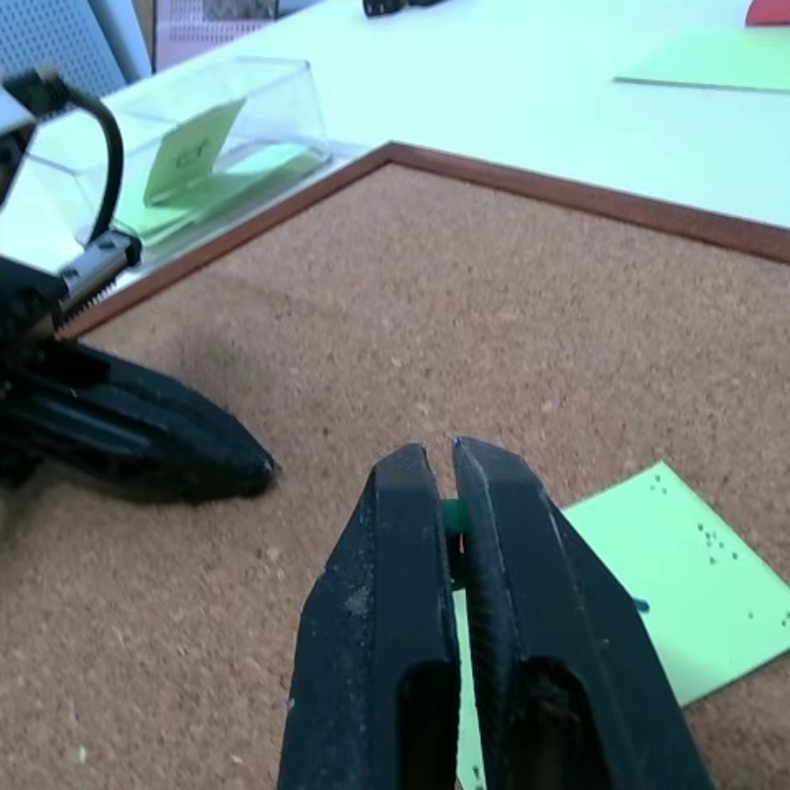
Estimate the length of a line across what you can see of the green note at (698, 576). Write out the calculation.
Real span: about 4.9 cm
Endpoints: (637, 476), (753, 667)
Span in the image = sqrt((753 - 637)^2 + (667 - 476)^2) = 223 px
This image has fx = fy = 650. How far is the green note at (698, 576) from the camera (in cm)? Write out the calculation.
Distance = focal length * real span / span in the image = 650 * 4.9 / 223 = 14.3 cm
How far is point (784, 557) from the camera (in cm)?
13.8
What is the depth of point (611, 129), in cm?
33.9
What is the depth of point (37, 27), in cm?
123.7
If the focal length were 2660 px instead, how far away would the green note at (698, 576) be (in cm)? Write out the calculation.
Distance = focal length * real span / span in the image = 2660 * 4.9 / 223 = 58.4 cm
